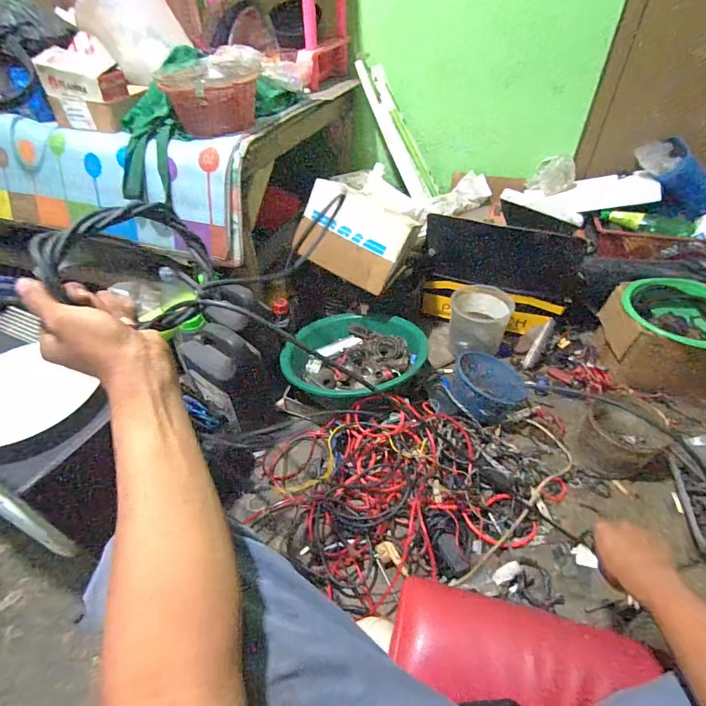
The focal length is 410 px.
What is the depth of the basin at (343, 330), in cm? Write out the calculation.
Endpoints: (284, 377), (424, 333)
Actual span ≈ 38.0 cm
Apparent span = √((424 - 284)² + (377 - 333)²) = 147 px
Distance = focal length · actual span / apparent span = 410 · 38.0 / 147 = 106.0 cm
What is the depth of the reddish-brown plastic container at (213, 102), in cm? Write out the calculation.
Endpoints: (155, 75), (258, 75)
Actual span ≈ 21.8 cm
Apparent span = 258 - 155 = 103 px
Distance = focal length · actual span / apparent span = 410 · 21.8 / 103 = 86.8 cm
